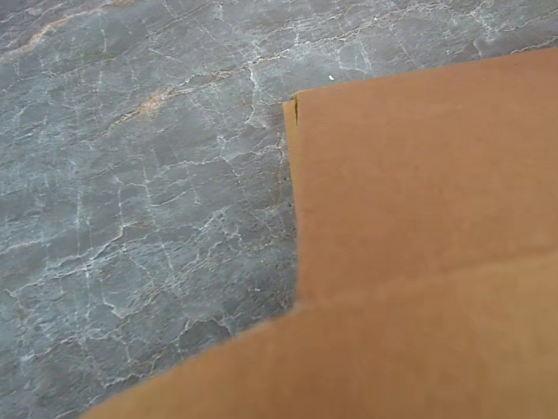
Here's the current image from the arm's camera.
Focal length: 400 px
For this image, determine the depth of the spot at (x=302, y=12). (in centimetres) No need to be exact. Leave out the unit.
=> 25
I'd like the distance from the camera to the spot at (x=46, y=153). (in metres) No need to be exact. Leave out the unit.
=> 0.24
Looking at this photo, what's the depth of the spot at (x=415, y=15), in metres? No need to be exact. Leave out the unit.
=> 0.24
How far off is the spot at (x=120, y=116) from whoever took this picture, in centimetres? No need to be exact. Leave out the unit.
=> 24
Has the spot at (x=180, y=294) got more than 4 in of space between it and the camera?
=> Yes
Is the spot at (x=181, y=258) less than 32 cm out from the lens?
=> Yes
